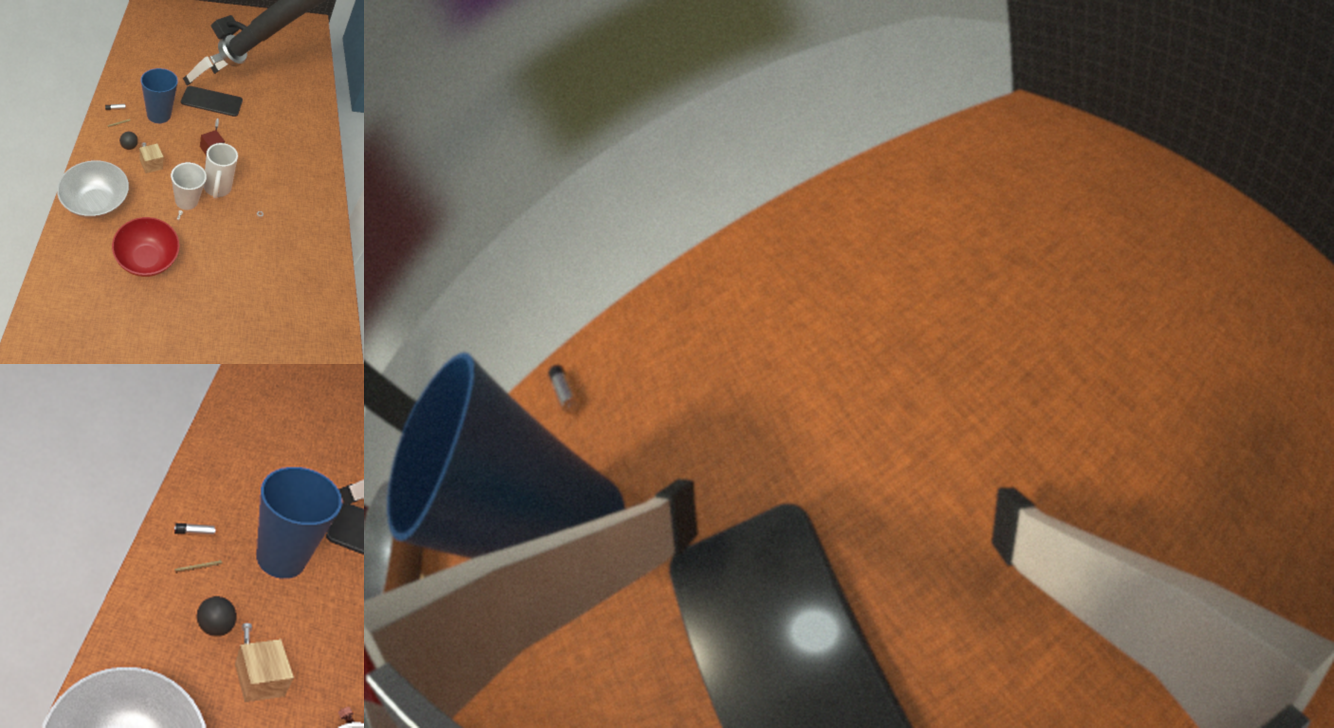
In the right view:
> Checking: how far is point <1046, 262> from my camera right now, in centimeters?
21.9 centimeters
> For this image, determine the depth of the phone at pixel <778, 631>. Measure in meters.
0.135 meters
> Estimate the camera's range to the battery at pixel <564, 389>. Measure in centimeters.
23.6 centimeters
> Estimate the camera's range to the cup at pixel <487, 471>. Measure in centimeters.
10.1 centimeters
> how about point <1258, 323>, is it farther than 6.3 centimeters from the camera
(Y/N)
Y
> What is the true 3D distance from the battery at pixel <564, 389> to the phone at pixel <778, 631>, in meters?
0.220 meters
